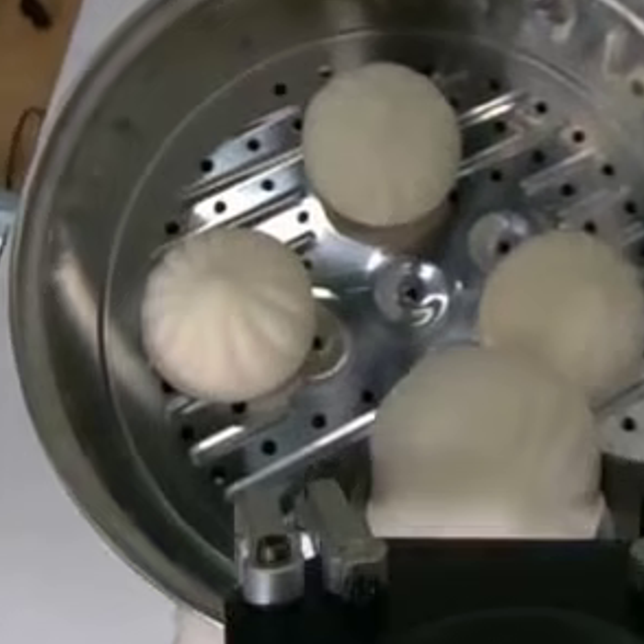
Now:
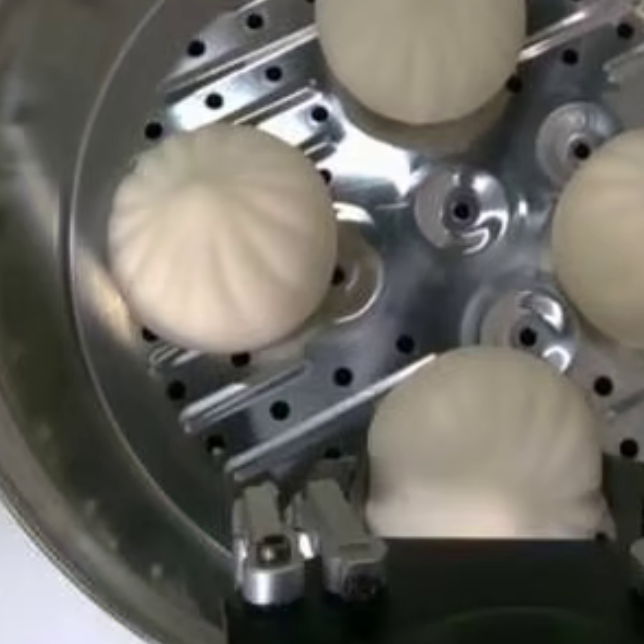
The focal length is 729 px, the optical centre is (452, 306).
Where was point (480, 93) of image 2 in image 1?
[427, 204]
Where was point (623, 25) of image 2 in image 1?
[536, 152]
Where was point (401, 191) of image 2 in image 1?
[365, 277]
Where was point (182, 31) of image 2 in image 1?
[196, 152]
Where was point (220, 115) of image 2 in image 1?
[225, 217]
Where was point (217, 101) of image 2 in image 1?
[223, 207]
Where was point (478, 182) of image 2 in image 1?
[425, 271]
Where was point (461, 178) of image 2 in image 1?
[411, 268]
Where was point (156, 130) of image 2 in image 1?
[174, 227]
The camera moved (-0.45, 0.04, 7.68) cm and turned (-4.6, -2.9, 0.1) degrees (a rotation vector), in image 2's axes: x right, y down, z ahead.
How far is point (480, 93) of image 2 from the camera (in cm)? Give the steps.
Same point in image 1: (427, 204)
Lens distortion: small
Without the rotation = (427, 204) rotated by (4.6, 2.9, -0.1) degrees = (464, 144)
Shift in y = 144 - 93 = 51 px
Pixels from centre = 144 - 306 = -162 px
Depth = (focal length * move down - pixels from centre * move ahead) / shift = (729 * 0.04 - (-162) * 7.68) / 51 = (29.16 - (-1244.16)) / 51 = 1273.32 / 51 = 25.0 cm
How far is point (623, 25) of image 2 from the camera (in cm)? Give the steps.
Same point in image 1: (536, 152)
Lens distortion: small
Without the rotation = (536, 152) rotated by (4.6, 2.9, -0.1) degrees = (575, 88)
Shift in y = 88 - 25 = 63 px
Pixels from centre = 88 - 306 = -218 px
Depth = (focal length * move down - pixels from centre * move ahead) / shift = (729 * 0.04 - (-218) * 7.68) / 63 = (29.16 - (-1674.24)) / 63 = 1703.4 / 63 = 27.0 cm
